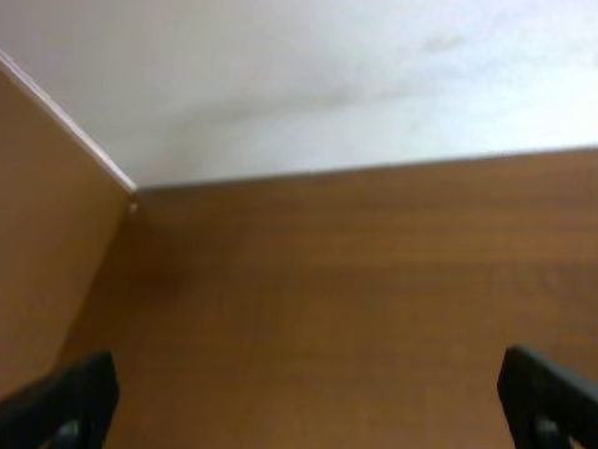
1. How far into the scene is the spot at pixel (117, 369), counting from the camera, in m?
Approx. 0.529 m
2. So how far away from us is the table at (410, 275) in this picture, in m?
Approx. 0.462 m
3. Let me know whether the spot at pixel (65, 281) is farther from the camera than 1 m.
No
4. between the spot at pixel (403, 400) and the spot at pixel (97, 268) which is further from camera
The spot at pixel (97, 268)
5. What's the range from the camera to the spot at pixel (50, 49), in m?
Approx. 0.511 m
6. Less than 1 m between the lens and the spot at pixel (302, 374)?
Yes
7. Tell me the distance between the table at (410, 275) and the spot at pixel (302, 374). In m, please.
Approx. 0.165 m
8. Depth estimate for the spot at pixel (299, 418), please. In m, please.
Approx. 0.416 m
